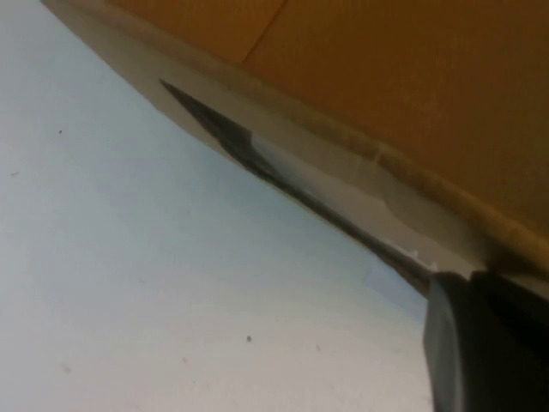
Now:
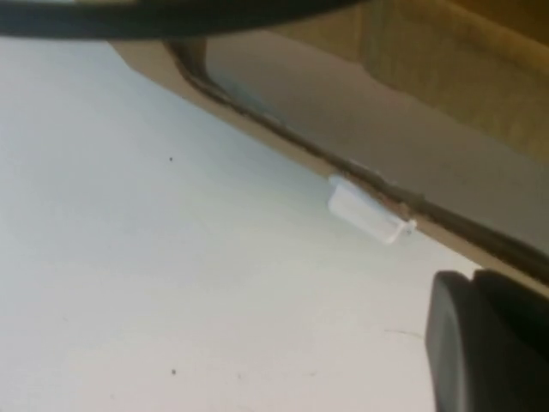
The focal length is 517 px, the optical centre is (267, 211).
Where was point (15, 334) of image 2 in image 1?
[85, 287]
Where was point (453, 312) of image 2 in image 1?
on the gripper
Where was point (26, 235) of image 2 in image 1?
[101, 193]
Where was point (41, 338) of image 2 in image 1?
[111, 293]
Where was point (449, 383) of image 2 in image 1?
on the gripper
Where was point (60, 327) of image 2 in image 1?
[131, 283]
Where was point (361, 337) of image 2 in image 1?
hidden
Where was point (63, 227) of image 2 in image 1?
[138, 187]
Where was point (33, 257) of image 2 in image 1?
[107, 214]
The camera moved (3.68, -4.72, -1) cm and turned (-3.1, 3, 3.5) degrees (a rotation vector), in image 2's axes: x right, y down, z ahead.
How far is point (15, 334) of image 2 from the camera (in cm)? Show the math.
Match in image 1: (85, 287)
Lens distortion: small
With the camera's turn undone = (85, 287) rotated by (3.1, -3, -3.5) degrees = (60, 272)
Shift in y = 272 - 334 = -62 px
Pixels from centre = 272 - 211 = 61 px
Depth = (focal length · move down - pixels from centre · move ahead) / shift = (517 · (-4.72) - 61 · (-1)) / (-62) = (-2440.24 - (-61)) / (-62) = -2379.24 / (-62) = 38.4 cm
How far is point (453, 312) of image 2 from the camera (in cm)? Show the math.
Match in image 1: it moves with the camera, so can't triangulate
Estimated depth ≈ 9.8 cm
